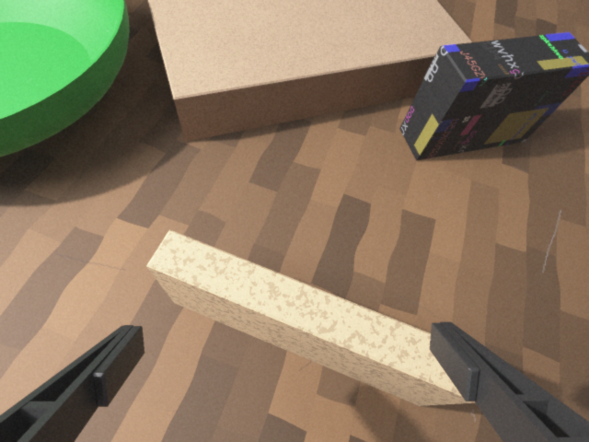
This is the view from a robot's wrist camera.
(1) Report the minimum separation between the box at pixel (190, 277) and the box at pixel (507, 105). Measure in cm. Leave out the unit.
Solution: 11.6
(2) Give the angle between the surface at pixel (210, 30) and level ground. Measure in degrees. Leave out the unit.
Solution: 0
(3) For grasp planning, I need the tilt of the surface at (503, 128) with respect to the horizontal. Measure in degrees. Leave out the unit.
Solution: 90
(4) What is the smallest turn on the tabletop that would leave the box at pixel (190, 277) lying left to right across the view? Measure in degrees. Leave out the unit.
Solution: 21
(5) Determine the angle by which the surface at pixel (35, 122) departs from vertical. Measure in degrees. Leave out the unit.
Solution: 8
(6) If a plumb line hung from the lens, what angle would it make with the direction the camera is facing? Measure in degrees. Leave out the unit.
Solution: 29
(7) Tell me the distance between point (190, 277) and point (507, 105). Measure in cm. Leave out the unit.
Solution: 18.5
